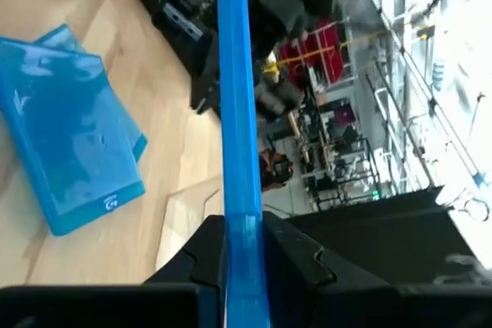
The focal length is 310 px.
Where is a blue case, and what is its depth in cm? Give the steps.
Pixel: (53, 95)
Edges: (31, 43), (105, 212)
Span in pixels = √((105 − 31)² + (212 − 43)²) = 184 px
Physical span ≈ 16.8 cm
Depth = focal length × physical span ÷ span in pixels = 310 × 16.8 ÷ 184 = 28.3 cm
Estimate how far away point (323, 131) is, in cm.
509.1
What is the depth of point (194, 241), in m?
0.08
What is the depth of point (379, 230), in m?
2.77
